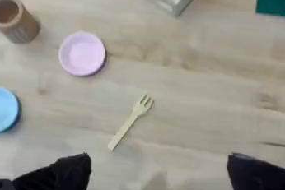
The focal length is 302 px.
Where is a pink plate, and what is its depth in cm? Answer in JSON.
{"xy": [82, 53], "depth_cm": 52.1}
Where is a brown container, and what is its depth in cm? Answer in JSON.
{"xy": [14, 19], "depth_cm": 47.7}
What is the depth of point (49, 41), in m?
0.531
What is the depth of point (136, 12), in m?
0.537
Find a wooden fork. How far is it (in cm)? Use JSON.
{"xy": [130, 122], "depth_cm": 50.1}
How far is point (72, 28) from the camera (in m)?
0.534
